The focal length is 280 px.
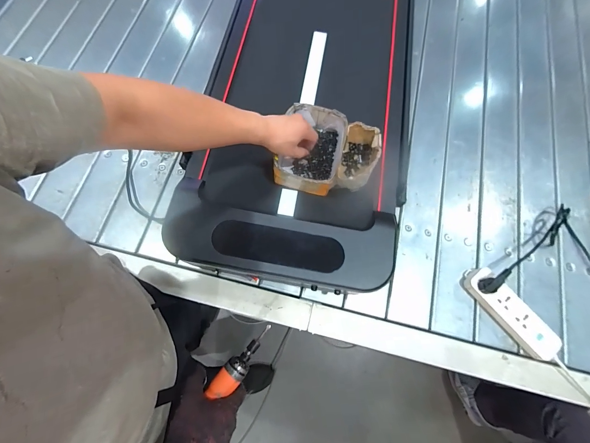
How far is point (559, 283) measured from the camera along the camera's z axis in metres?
0.695

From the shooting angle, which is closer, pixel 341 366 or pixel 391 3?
pixel 391 3

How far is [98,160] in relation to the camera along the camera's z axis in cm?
74.4

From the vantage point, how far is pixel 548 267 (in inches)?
27.76

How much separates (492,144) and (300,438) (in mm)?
1383

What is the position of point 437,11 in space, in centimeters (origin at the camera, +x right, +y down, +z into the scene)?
(50.8, -75.0, 100.6)

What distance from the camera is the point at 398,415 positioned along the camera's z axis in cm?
123.9

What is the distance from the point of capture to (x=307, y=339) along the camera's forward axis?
4.557 feet

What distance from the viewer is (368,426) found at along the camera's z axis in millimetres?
1240

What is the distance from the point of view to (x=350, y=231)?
589mm

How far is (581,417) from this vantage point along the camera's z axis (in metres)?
0.760

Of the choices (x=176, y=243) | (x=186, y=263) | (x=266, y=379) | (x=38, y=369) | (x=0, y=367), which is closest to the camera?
(x=0, y=367)

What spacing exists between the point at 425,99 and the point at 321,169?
45.5 cm

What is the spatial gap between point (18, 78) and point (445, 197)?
812 mm

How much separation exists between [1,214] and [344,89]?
1109 millimetres

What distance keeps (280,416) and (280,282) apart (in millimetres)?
976

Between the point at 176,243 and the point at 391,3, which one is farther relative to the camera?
the point at 391,3

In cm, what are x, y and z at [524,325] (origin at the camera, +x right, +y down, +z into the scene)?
(50.4, 22.9, 61.7)

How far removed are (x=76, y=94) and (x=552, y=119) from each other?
1209 mm

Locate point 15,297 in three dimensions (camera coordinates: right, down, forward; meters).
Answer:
(-0.238, 0.065, 0.240)

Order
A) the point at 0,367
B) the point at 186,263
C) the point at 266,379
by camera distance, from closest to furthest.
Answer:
the point at 0,367 → the point at 186,263 → the point at 266,379

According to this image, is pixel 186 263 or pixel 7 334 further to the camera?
pixel 186 263

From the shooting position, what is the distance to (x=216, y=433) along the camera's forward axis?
43.1cm
